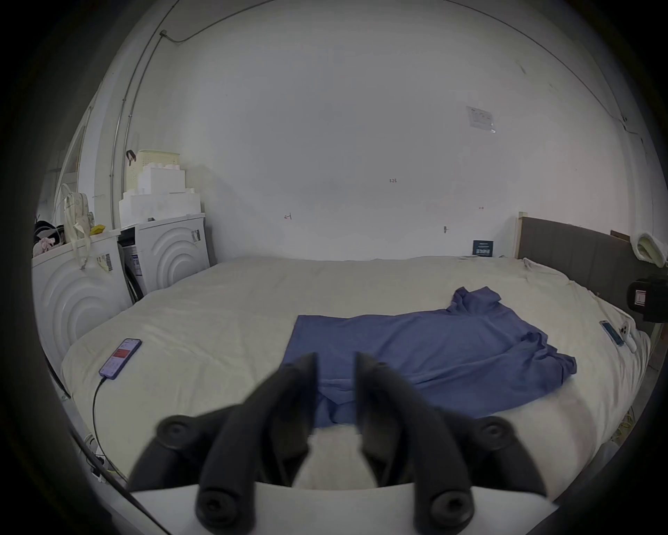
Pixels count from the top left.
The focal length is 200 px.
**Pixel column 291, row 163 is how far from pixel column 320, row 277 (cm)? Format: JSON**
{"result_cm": 75.6}

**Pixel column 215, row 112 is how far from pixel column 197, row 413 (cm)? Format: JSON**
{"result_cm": 176.7}

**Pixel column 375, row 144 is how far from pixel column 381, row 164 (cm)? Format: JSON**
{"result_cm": 13.5}

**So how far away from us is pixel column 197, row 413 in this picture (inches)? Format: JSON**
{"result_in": 8.4}

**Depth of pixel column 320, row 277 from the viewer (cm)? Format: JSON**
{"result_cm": 85.3}

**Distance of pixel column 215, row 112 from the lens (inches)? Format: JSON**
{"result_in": 39.6}

